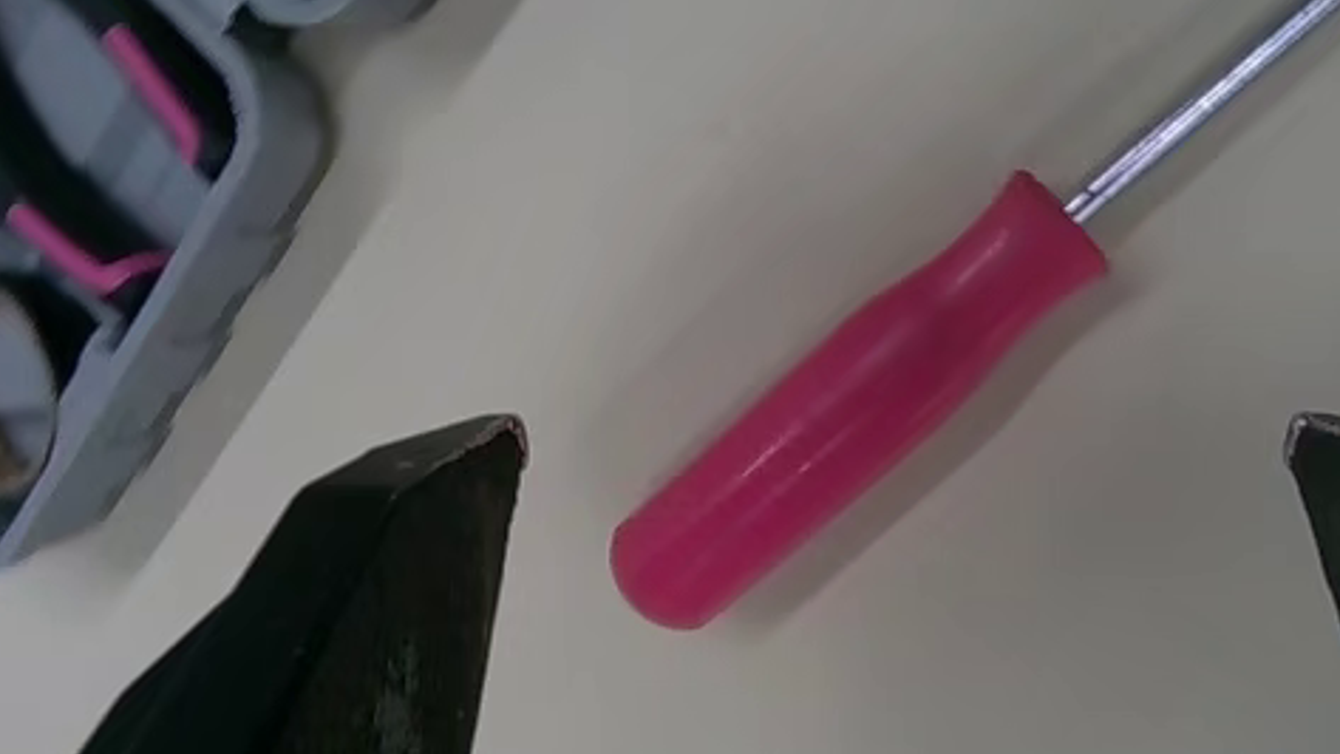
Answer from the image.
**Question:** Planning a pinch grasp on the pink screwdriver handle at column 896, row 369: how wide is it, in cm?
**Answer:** Probably around 2 cm.

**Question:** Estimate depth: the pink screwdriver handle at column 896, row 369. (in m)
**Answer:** Depth: 0.16 m.

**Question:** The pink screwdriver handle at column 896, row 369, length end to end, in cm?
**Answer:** It measures roughly 9 cm.

